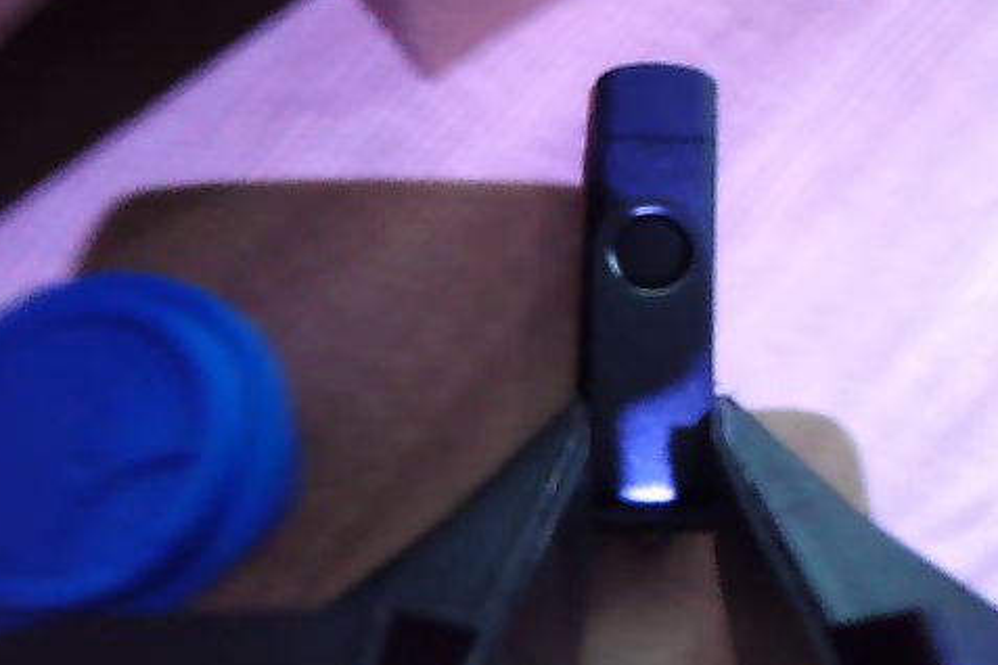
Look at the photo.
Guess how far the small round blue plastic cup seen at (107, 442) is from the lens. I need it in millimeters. It's about 94 mm away.
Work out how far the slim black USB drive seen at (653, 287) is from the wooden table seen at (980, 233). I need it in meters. My estimate is 0.06 m.
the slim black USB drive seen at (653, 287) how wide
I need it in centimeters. My estimate is 2 cm.
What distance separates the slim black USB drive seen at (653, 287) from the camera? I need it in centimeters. That's 13 cm.
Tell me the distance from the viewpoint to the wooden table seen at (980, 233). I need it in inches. The wooden table seen at (980, 233) sits about 6 in away.
